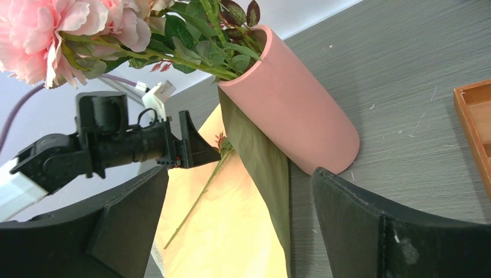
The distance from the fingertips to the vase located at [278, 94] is 167 millimeters.
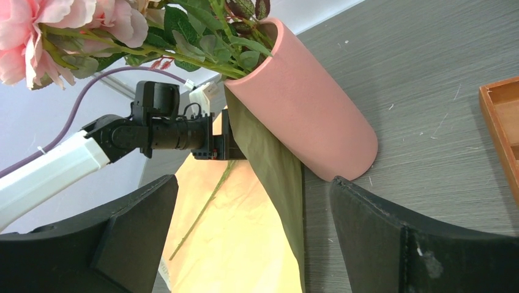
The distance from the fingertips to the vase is 159 millimeters.
